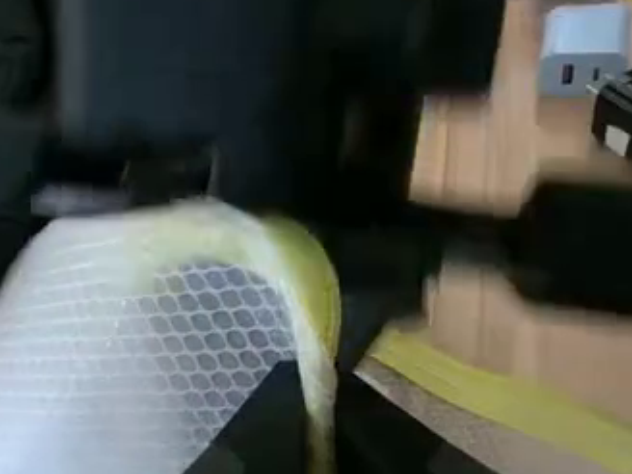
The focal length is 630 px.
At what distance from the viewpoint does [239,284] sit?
0.121 m

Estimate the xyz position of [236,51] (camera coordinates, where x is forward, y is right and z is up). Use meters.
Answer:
(0.093, -0.012, 0.027)

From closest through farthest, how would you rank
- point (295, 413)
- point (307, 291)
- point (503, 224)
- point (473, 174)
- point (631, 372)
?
point (295, 413), point (307, 291), point (503, 224), point (631, 372), point (473, 174)

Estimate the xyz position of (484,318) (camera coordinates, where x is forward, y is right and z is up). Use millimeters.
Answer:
(268, 70, -35)

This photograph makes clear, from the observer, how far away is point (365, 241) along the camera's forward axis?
0.134 metres

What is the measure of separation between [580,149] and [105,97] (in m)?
0.281

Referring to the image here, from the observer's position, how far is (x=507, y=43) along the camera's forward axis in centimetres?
39.4

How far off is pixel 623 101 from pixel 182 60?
261 mm

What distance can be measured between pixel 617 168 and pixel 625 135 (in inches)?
0.60

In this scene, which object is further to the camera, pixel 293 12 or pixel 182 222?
pixel 182 222

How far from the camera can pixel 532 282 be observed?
0.406ft

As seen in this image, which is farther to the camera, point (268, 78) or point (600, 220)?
point (600, 220)

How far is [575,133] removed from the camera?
1.087 feet

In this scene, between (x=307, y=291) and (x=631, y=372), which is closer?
(x=307, y=291)

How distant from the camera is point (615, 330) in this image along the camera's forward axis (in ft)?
0.835

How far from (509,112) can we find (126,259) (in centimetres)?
27.3

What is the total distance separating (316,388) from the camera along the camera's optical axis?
0.091 metres

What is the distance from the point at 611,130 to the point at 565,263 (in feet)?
0.713

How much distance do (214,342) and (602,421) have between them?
16.5cm

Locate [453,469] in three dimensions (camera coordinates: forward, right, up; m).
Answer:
(0.067, 0.015, -0.025)

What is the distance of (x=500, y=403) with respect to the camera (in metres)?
0.235

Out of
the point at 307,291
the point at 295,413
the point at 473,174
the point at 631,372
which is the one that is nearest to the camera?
the point at 295,413

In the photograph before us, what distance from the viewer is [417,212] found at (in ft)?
0.463
